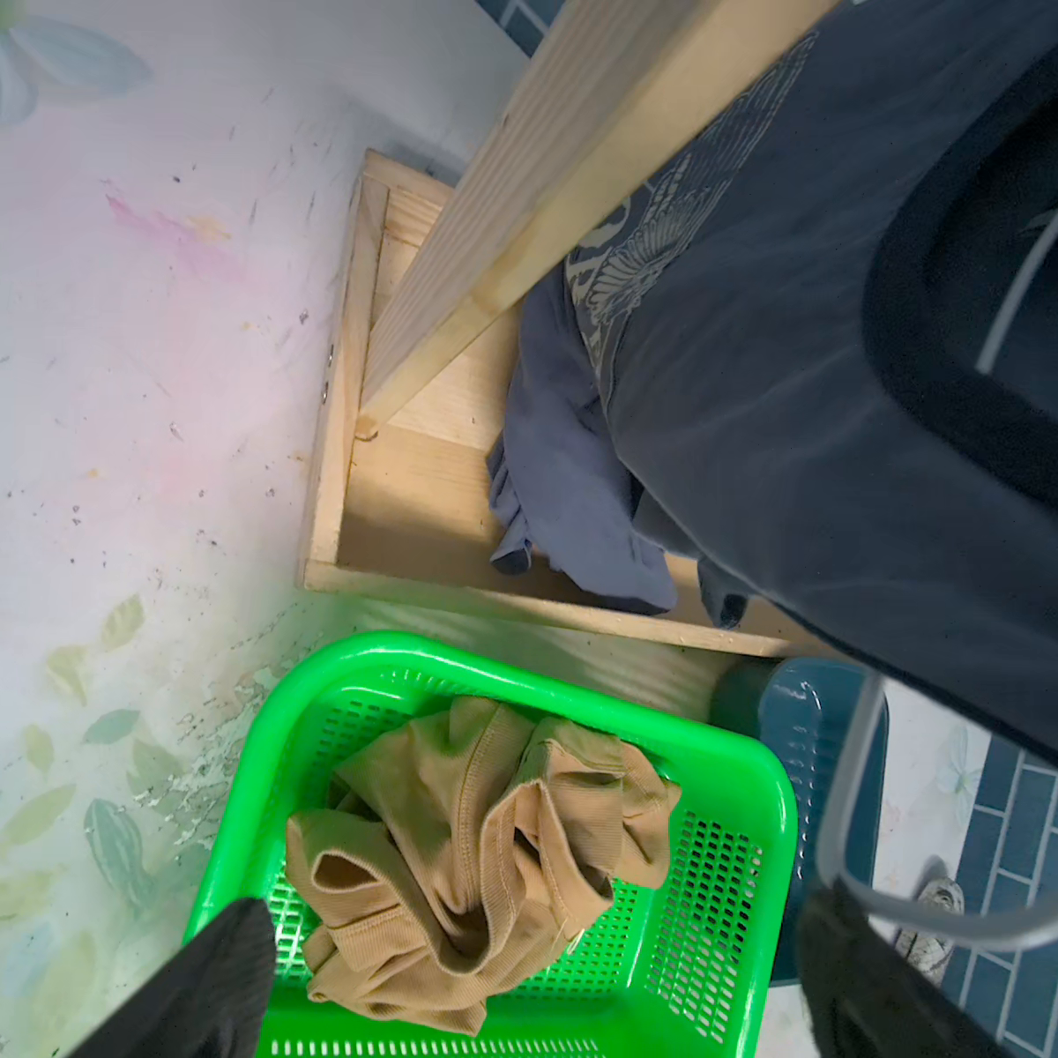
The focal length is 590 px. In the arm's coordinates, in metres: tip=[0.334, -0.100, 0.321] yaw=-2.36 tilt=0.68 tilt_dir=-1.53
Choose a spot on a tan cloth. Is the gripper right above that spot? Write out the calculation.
Tan cloth: pixel (488, 824)
Where the gripper would land: (315, 683)
Offset right in the image ≈ 0.086 m
Offset up in the image ≈ -0.075 m
Image right, in the arm's axes = (cos(yaw), sin(yaw)) = (cos(-2.36), sin(-2.36)) = (-0.710, -0.704)
Image up, in the arm's axes = (-sin(yaw), cos(yaw)) = (0.704, -0.710)
Move = offset right × image right + offset up × image up = 0.086 × (-0.710, -0.704) + (-0.075) × (0.704, -0.710) = (-0.114, -0.007) m
Goal = tip + move = (0.334, -0.100) + (-0.114, -0.007) = (0.220, -0.107) m
Distance to move = √((-0.114)² + (-0.007)²) = 0.114 m
Lined up (within 0.02 m)? 0.114 ≥ 0.02, so no
